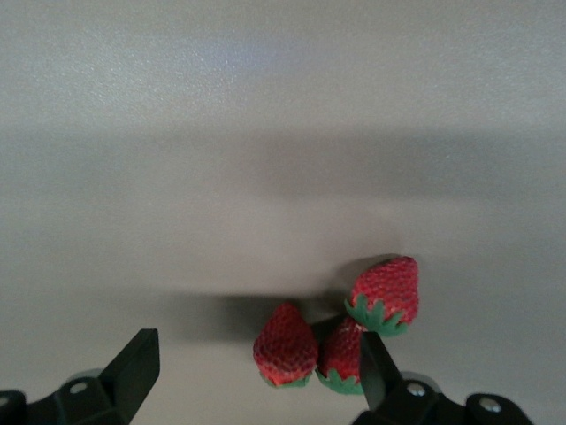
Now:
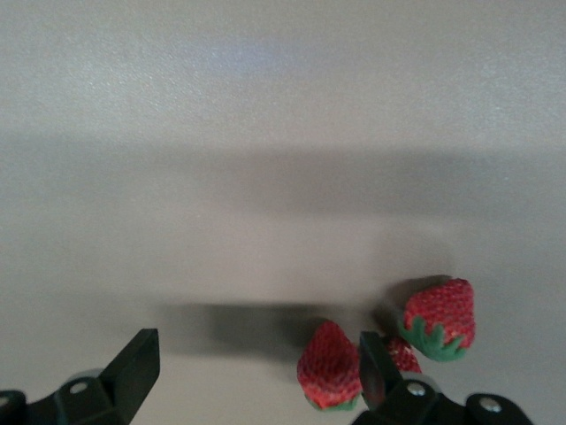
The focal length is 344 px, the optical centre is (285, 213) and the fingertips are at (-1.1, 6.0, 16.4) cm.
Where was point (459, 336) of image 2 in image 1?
[399, 311]
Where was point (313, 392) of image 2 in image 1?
[268, 370]
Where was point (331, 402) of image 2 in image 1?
[285, 380]
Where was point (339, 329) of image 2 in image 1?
[294, 310]
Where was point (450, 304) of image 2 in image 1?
[392, 281]
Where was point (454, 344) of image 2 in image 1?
[394, 320]
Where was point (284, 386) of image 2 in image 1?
[249, 367]
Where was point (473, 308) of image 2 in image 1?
[417, 285]
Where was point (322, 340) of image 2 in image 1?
[279, 321]
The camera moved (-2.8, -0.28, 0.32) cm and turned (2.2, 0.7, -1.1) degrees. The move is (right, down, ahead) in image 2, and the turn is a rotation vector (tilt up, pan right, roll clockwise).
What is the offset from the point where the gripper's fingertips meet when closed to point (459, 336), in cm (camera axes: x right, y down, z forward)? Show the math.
Same point in image 1: (399, 311)
Lens distortion: small
Corrected for the turn = (399, 311) rotated by (-2.2, -0.7, 1.1) degrees = (394, 327)
Parallax in x = 394 - 459 = -65 px
Pixels from centre = 394 - 285 = 109 px
Depth = (focal length * move right - pixels from centre * move ahead) / parallax = (344 * (-2.8) - 109 * 0.32) / (-65) = (-963.2 - 34.88) / (-65) = -998.08 / (-65) = 15.4 cm
Right of the camera = (x - centre x) * depth / focal length = (459 - 285) * 15.4 / 344 = 7.8 cm
Down from the camera = (y - centre y) * depth / focal length = (336 - 213) * 15.4 / 344 = 5.5 cm
From the fingertips = (right, down, depth) - fingertips = (7.8, 5.5, 15.4) - (-1.1, 6.0, 16.4) = (8.9, -0.5, -1.0) cm
Between the fingers? no
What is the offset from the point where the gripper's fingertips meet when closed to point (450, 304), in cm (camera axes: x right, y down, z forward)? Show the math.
Same point in image 1: (392, 281)
Lens distortion: small
Corrected for the turn = (392, 281) rotated by (-2.2, -0.7, 1.1) degrees = (387, 297)
Parallax in x = 387 - 450 = -63 px
Pixels from centre = 387 - 285 = 102 px
Depth = (focal length * move right - pixels from centre * move ahead) / parallax = (344 * (-2.8) - 102 * 0.32) / (-63) = (-963.2 - 32.64) / (-63) = -995.84 / (-63) = 15.8 cm
Right of the camera = (x - centre x) * depth / focal length = (450 - 285) * 15.8 / 344 = 7.6 cm
Down from the camera = (y - centre y) * depth / focal length = (304 - 213) * 15.8 / 344 = 4.2 cm
From the fingertips = (right, down, depth) - fingertips = (7.6, 4.2, 15.8) - (-1.1, 6.0, 16.4) = (8.7, -1.8, -0.6) cm
Between the fingers? no
